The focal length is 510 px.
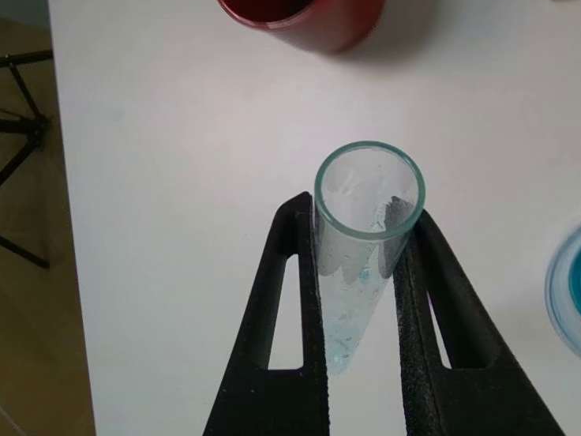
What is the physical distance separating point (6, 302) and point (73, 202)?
147.1 cm

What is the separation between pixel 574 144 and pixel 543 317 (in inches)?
4.12

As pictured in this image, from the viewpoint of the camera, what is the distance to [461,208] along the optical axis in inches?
12.62

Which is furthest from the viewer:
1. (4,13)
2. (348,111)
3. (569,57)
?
(4,13)

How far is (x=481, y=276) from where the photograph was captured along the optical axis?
0.318 m

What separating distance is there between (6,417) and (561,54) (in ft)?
6.530

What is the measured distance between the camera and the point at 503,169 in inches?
12.15

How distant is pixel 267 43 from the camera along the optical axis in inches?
14.62

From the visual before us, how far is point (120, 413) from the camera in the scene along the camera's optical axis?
46.1 cm

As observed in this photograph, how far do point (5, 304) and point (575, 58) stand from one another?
1.838 m

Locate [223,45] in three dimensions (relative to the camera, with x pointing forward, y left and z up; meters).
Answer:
(0.387, 0.050, 0.129)

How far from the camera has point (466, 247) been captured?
32.1 cm

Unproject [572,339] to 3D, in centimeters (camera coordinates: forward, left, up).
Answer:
(26.9, -15.4, -6.6)

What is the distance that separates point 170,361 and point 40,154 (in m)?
1.362

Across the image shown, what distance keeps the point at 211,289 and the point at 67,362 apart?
1.397 metres

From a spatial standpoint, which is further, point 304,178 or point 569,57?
point 304,178

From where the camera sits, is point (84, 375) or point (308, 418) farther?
point (84, 375)

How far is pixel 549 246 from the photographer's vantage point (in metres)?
0.300

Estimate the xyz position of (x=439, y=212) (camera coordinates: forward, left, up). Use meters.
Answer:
(0.327, -0.097, 0.003)

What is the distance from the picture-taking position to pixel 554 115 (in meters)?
0.295

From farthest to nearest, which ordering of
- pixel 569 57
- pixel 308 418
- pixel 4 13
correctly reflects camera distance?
pixel 4 13
pixel 569 57
pixel 308 418

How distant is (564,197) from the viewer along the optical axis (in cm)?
29.5
